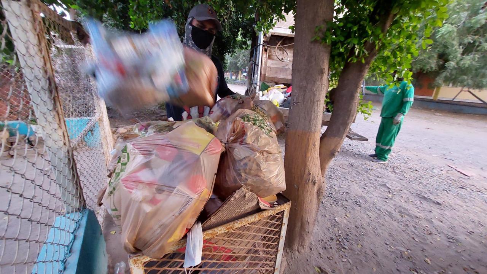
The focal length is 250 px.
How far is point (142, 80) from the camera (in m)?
1.063
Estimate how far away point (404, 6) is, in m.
1.253
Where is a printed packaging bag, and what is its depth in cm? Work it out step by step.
Position in the image: (162, 187)
Opposite edges: (125, 249), (198, 127)
Size in the image = √((198 - 125)² + (249 - 127)²) = 142 px
True size ≈ 52.5 cm
Distance = focal length · true size / size in the image = 250 · 52.5 / 142 = 92.4 cm
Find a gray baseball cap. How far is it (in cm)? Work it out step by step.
Position in the image: (204, 15)
Opposite edges: (191, 8), (221, 23)
Size in the image = √((221 - 191)² + (23 - 8)²) = 34 px
True size ≈ 23.4 cm
Distance = focal length · true size / size in the image = 250 · 23.4 / 34 = 172.1 cm
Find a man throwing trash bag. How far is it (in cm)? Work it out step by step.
Position in the image: (203, 45)
Opposite edges: (194, 117), (206, 5)
Size in the image = √((206 - 194)² + (117 - 5)²) = 113 px
True size ≈ 82.0 cm
Distance = focal length · true size / size in the image = 250 · 82.0 / 113 = 181.4 cm
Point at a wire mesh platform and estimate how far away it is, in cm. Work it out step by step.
Position in the image: (229, 248)
Opposite edges: (131, 271), (285, 233)
Size in the image = √((285 - 131)² + (271 - 233)²) = 159 px
True size ≈ 74.2 cm
Distance = focal length · true size / size in the image = 250 · 74.2 / 159 = 116.7 cm
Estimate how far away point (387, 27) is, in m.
1.354
